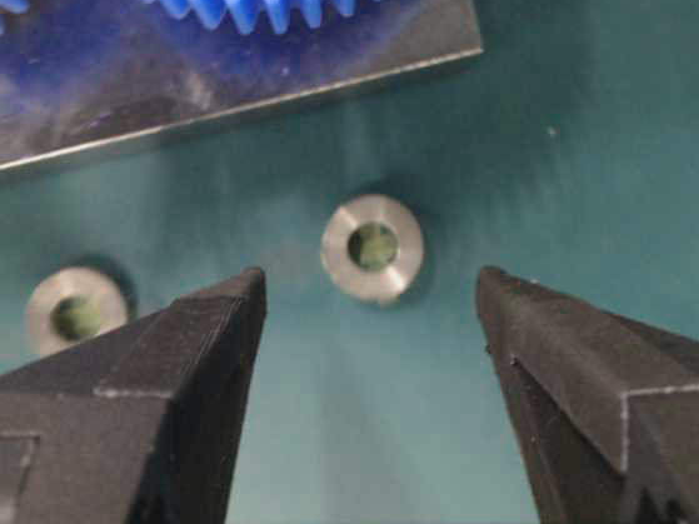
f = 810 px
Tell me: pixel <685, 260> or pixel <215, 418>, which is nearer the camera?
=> Pixel <215, 418>
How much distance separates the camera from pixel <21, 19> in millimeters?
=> 169 mm
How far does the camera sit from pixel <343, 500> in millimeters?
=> 196 mm
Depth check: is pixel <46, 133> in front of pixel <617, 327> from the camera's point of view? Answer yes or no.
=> No
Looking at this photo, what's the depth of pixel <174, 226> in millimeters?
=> 193 mm
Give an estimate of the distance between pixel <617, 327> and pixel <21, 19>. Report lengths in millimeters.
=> 133 mm
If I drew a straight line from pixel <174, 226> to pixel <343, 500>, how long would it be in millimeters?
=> 77 mm
